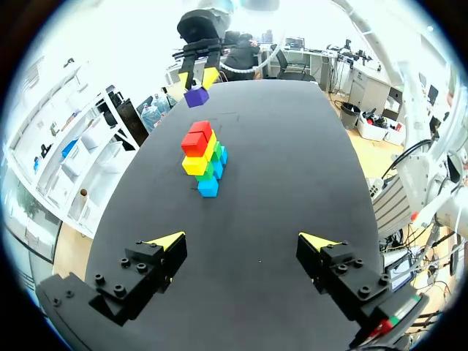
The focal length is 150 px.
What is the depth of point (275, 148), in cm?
36.3
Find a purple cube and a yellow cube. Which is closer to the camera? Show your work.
Purple cube: at (197, 96), depth ≈ 22.2 cm
Yellow cube: at (194, 166), depth ≈ 24.4 cm
Depths: 22.2 < 24.4
Closer: purple cube
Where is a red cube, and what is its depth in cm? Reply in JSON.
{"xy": [194, 145], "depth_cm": 22.9}
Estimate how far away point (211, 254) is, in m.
0.23
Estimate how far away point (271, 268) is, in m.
0.21
